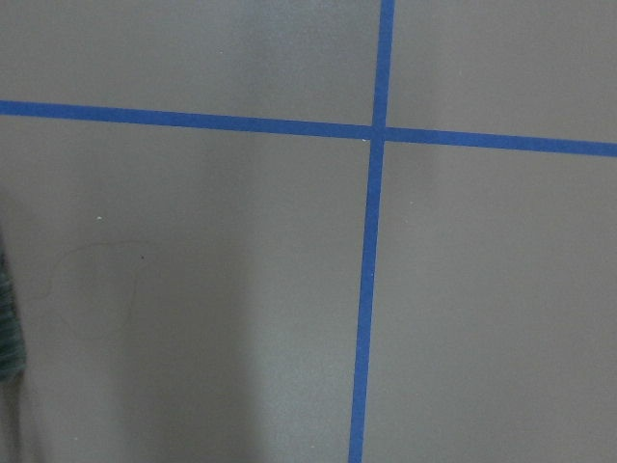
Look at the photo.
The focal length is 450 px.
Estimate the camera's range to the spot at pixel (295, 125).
It's about 12.7 inches away.

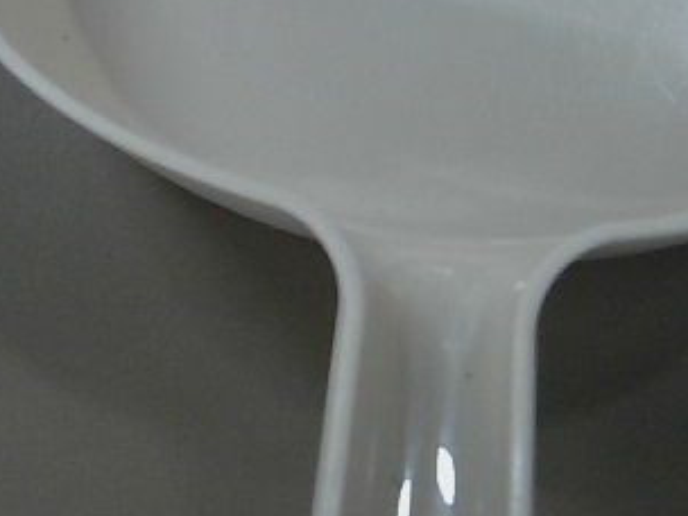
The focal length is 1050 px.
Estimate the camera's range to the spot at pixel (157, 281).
It's about 9.2 inches away.

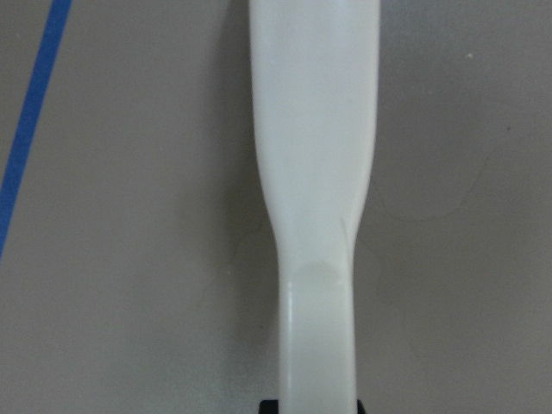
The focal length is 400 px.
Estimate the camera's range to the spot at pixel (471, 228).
It's about 8.3 inches away.

